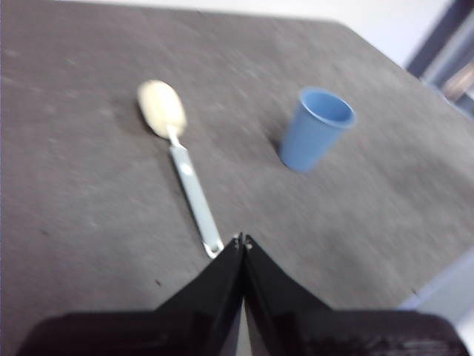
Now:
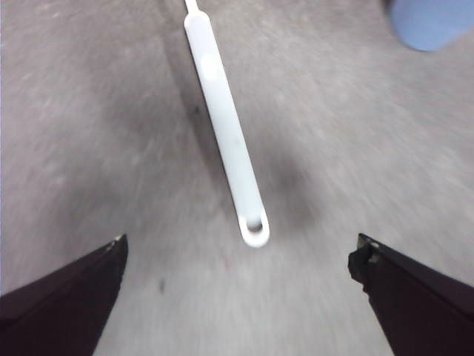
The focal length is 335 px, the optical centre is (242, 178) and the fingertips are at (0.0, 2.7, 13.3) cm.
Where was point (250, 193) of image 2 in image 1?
[211, 231]
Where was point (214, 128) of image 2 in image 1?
[189, 199]
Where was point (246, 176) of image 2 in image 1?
[209, 222]
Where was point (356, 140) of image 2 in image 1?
[269, 209]
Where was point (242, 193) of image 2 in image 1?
[207, 232]
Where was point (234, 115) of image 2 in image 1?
[201, 192]
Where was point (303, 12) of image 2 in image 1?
[233, 151]
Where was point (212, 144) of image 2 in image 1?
[186, 209]
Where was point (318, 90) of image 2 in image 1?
[245, 186]
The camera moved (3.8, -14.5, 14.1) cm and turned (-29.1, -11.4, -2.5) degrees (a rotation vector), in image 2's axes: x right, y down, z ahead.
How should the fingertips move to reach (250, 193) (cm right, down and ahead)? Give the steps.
Match in image 1: (211, 231)
Lens distortion: small
Without the rotation = (211, 231) rotated by (29.1, 11.4, 2.5) degrees = (281, 55)
Disparity in y = 55 - 193 = -138 px
Pixels from centre = 55 - 178 = -123 px
Depth = (focal length · move down - pixels from centre · move ahead) / disparity = (335 · (-14.5) - (-123) · 14.1) / (-138) = (-4857.5 - (-1734.3)) / (-138) = -3123.2 / (-138) = 22.6 cm
Right of the camera = (x - centre x) · depth / focal length = (250 - 242) · 22.6 / 335 = 0.5 cm
Down from the camera = (y - centre y) · depth / focal length = (193 - 178) · 22.6 / 335 = 1.0 cm
From the fingertips = (right, down, depth) - fingertips = (0.5, 1.0, 22.6) - (0.0, 2.7, 13.3) = (0.5, -1.7, 9.3) cm
Would closing now pinch that exact spot? no
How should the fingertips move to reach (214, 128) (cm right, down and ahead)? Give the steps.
Match in image 1: (189, 199)
Lens distortion: small
Without the rotation = (189, 199) rotated by (29.1, 11.4, 2.5) degrees = (259, 17)
Disparity in y = 17 - 128 = -111 px
Pixels from centre = 17 - 178 = -161 px
Depth = (focal length · move down - pixels from centre · move ahead) / disparity = (335 · (-14.5) - (-161) · 14.1) / (-111) = (-4857.5 - (-2270.1)) / (-111) = -2587.4 / (-111) = 23.3 cm
Right of the camera = (x - centre x) · depth / focal length = (214 - 242) · 23.3 / 335 = -1.9 cm
Down from the camera = (y - centre y) · depth / focal length = (128 - 178) · 23.3 / 335 = -3.5 cm
From the fingertips = (right, down, depth) - fingertips = (-1.9, -3.5, 23.3) - (0.0, 2.7, 13.3) = (-1.9, -6.2, 10.0) cm
Would closing now pinch that exact spot? no
